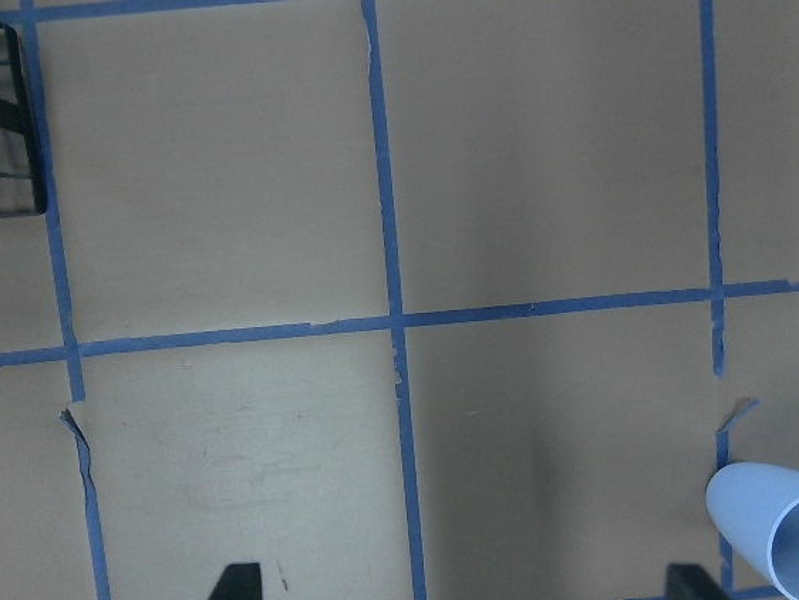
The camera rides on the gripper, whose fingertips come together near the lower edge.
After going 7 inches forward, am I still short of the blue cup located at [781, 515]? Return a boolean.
true

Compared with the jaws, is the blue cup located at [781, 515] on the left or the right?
right

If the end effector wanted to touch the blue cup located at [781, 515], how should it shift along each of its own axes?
right by 8.5 inches, down by 3.0 inches, forward by 9.4 inches

